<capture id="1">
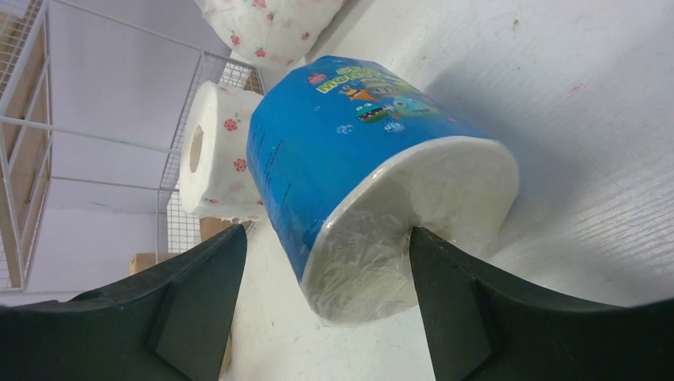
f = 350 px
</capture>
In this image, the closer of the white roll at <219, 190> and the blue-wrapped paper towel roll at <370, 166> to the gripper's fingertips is the blue-wrapped paper towel roll.
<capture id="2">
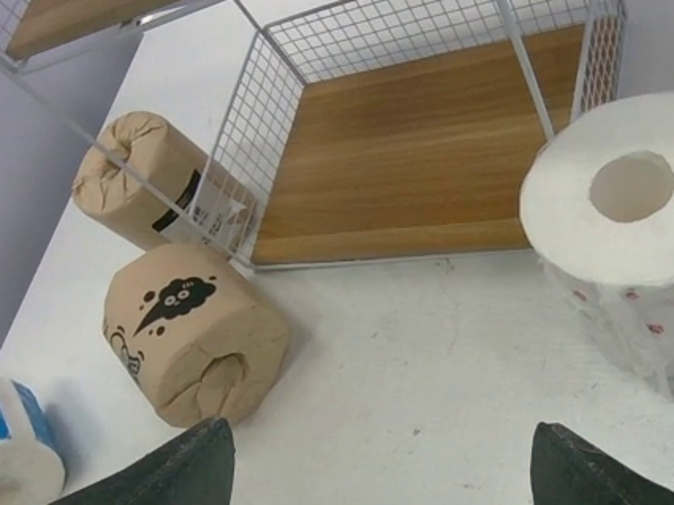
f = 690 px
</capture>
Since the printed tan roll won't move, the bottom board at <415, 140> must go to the left in the image to meet it.
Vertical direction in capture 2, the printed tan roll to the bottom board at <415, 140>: up.
